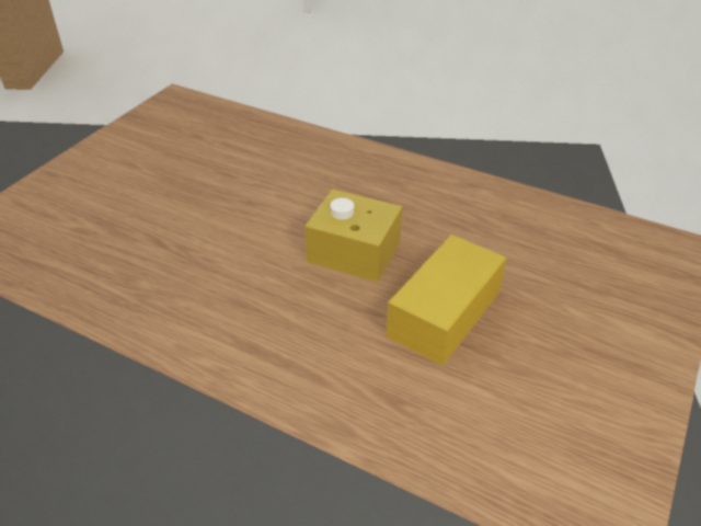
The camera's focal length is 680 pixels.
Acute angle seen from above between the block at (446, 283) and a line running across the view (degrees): 55
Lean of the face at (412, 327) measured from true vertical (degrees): 0
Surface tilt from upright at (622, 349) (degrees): 90
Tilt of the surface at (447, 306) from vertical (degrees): 90
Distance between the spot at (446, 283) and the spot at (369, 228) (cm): 9
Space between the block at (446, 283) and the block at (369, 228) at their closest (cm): 4
